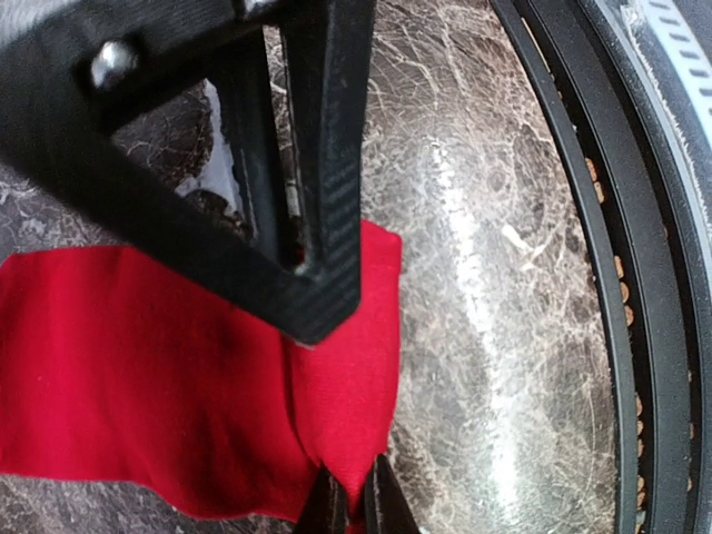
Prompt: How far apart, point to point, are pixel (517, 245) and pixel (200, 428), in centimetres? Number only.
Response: 11.0

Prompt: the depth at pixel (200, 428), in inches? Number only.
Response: 3.9

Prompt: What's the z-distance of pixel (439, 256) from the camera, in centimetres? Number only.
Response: 10.9

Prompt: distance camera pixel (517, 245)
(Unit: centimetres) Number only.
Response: 10.9

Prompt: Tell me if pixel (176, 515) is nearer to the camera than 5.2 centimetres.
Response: no

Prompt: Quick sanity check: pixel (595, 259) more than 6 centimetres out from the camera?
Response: yes

